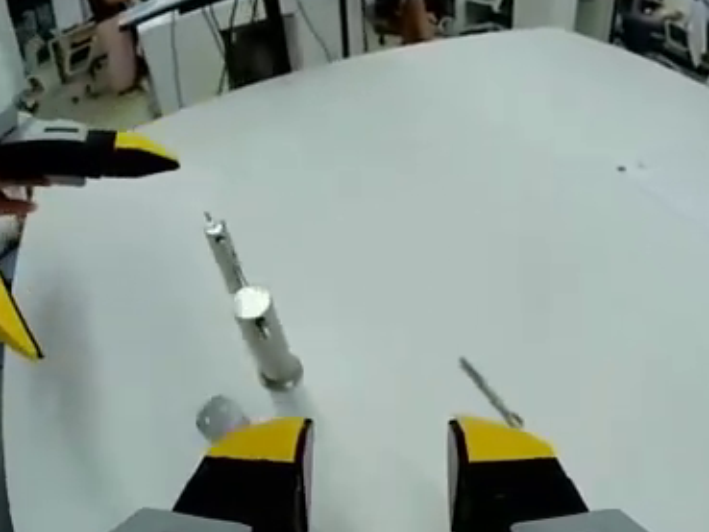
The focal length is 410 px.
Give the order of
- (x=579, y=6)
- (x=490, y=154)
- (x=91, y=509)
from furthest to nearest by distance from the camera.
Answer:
(x=579, y=6) > (x=490, y=154) > (x=91, y=509)

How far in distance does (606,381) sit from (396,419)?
4.83 inches

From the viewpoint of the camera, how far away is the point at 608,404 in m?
0.186

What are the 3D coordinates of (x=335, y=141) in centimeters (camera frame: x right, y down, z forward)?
(-2.0, -13.1, 41.4)

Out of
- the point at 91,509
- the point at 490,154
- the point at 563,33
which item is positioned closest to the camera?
the point at 91,509

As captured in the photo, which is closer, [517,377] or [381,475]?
[381,475]

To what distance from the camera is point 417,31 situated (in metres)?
1.941

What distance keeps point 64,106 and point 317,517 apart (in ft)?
14.233

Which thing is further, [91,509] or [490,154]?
[490,154]

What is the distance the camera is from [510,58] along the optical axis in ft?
1.993

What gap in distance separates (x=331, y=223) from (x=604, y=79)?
567 mm

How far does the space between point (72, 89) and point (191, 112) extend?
393.1 cm

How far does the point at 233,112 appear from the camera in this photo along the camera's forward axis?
19.83 inches

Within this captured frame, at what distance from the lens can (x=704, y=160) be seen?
35.6 cm

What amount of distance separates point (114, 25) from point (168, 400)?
3446 millimetres

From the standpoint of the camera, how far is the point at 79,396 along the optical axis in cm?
21.2

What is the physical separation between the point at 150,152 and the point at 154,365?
0.444ft

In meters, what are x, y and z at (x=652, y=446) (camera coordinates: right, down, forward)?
(0.160, 0.102, 0.162)

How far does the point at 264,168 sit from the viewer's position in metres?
0.385

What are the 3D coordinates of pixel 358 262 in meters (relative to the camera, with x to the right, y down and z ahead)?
(0.003, -0.003, 0.283)

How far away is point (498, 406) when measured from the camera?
197mm

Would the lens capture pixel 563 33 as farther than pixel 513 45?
Yes

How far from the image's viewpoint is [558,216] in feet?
0.989
